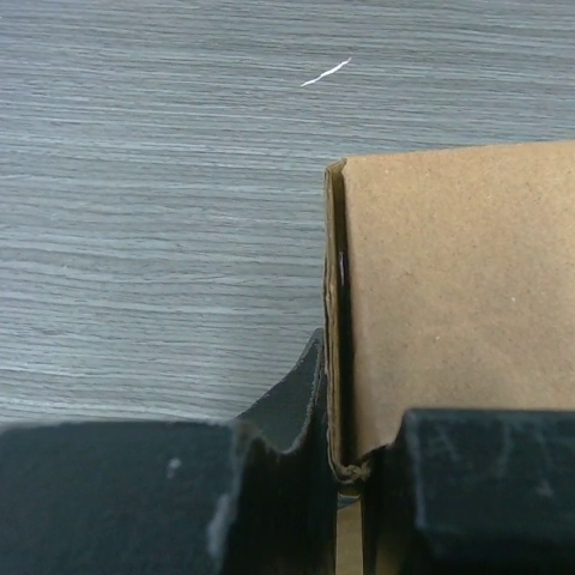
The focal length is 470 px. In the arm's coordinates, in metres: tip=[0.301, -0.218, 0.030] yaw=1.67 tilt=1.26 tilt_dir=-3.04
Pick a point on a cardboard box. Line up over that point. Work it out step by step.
Cardboard box: pixel (556, 274)
Going straight down, the gripper lands at: (348, 347)
Offset right in the picture ~ 0.029 m
Offset up in the picture ~ -0.012 m, ignoring height (the point only appears above the landing spot because of the viewpoint)
Picture right, in the arm's axes = (cos(yaw), sin(yaw)) = (cos(1.67), sin(1.67)) = (-0.099, 0.995)
Picture up, in the arm's axes = (-sin(yaw), cos(yaw)) = (-0.995, -0.099)
Move = offset right * picture right + offset up * picture up = 0.029 * (-0.099, 0.995) + (-0.012) * (-0.995, -0.099) = (0.009, 0.030) m
Goal = tip + move = (0.301, -0.218) + (0.009, 0.030) = (0.310, -0.188) m
Distance to move = sqrt(0.009**2 + 0.030**2) = 0.031 m
Lined up before the move (within 0.02 m)? 0.031 >= 0.02, so no
